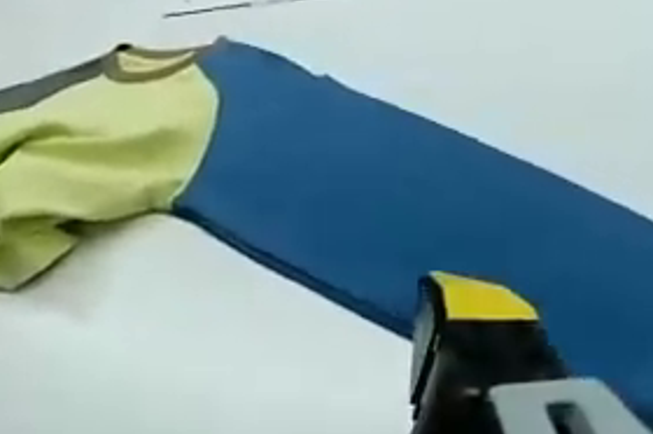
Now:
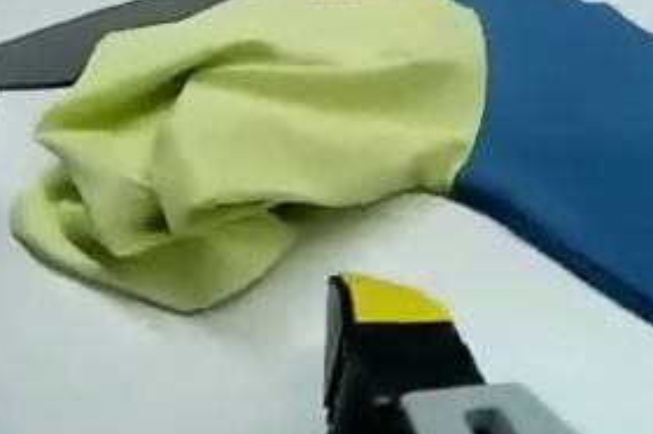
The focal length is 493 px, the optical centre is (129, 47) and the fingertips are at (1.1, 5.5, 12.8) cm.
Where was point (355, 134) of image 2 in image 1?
[107, 178]
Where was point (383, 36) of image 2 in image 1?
[151, 113]
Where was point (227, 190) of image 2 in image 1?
[17, 209]
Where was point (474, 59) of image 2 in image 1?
[203, 126]
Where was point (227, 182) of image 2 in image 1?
[20, 206]
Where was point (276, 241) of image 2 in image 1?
[61, 245]
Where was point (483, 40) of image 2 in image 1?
[216, 112]
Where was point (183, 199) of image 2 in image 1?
out of view
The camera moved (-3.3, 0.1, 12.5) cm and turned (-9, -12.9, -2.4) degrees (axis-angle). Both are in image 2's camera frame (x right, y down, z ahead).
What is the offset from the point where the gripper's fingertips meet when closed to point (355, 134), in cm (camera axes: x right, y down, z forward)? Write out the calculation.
Match in image 1: (107, 178)
Lens distortion: too large to triangulate
Estimated depth ≈ 16.5 cm
Right of the camera ≈ 8.3 cm
Down from the camera ≈ 3.2 cm
From the fingertips = (right, down, depth) − fingertips = (8.3, 3.2, 16.5) − (1.1, 5.5, 12.8) = (7.2, -2.3, 3.7) cm
Between the fingers? no
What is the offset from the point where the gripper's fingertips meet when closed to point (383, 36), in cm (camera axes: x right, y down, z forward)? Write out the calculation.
Match in image 1: (151, 113)
Lens distortion: too large to triangulate
Estimated depth ≈ 23.5 cm
Right of the camera ≈ 13.4 cm
Down from the camera ≈ -0.6 cm
From the fingertips = (right, down, depth) − fingertips = (13.4, -0.6, 23.5) − (1.1, 5.5, 12.8) = (12.3, -6.1, 10.7) cm
Between the fingers? no
